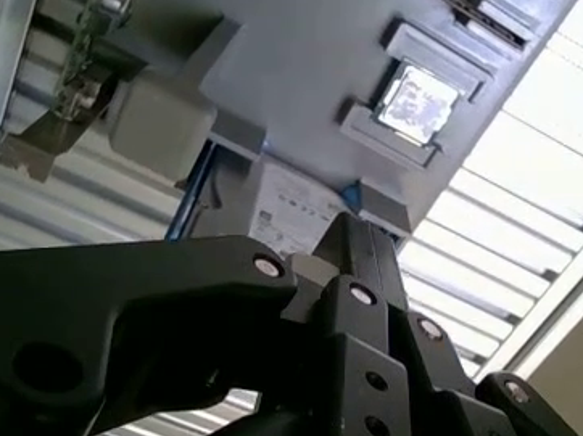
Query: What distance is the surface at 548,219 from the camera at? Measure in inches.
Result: 15.1in
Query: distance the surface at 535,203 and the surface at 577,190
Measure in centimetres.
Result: 2.5cm
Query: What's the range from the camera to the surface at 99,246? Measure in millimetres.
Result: 94mm
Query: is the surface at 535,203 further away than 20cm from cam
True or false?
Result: True
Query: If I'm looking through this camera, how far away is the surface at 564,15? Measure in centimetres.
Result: 32.6cm
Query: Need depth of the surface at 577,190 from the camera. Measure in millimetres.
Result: 374mm
